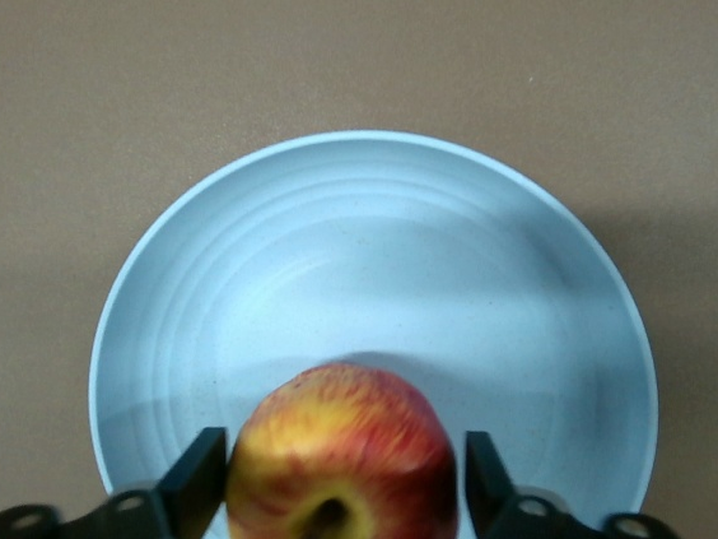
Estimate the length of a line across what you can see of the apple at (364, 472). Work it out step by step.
Real size: about 6.5 cm
Opposite edges: (229, 472), (455, 472)
Size in the image = 455 - 229 = 226 px
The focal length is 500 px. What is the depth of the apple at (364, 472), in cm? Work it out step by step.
Distance from the camera = focal length * real size / size in the image = 500 * 6.5 / 226 = 14.4 cm
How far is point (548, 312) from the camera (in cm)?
18.0
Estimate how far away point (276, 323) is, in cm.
19.3
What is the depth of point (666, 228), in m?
0.183
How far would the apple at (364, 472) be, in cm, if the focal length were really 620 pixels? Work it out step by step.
Distance from the camera = focal length * real size / size in the image = 620 * 6.5 / 226 = 17.8 cm
